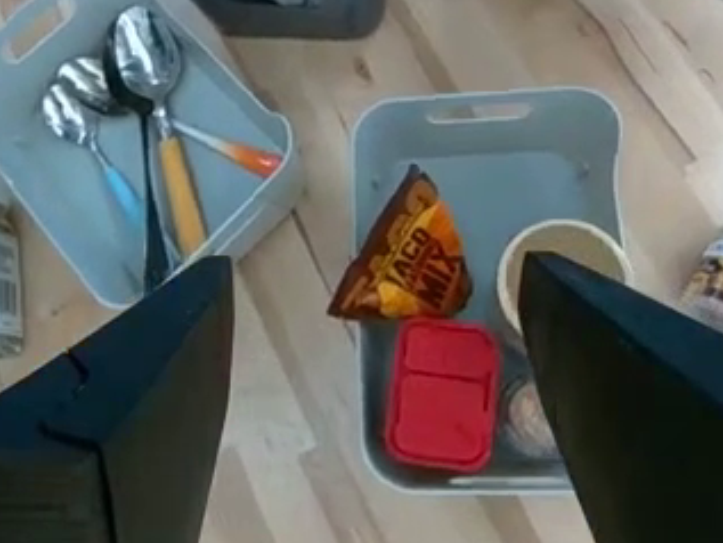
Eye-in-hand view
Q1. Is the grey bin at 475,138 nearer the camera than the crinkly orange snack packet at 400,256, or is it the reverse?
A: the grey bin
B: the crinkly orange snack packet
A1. B: the crinkly orange snack packet

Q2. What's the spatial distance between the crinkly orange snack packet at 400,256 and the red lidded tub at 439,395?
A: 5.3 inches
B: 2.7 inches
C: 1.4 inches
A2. B: 2.7 inches

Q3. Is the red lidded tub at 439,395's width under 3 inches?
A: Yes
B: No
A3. A: Yes

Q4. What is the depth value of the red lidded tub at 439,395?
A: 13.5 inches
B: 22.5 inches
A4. A: 13.5 inches

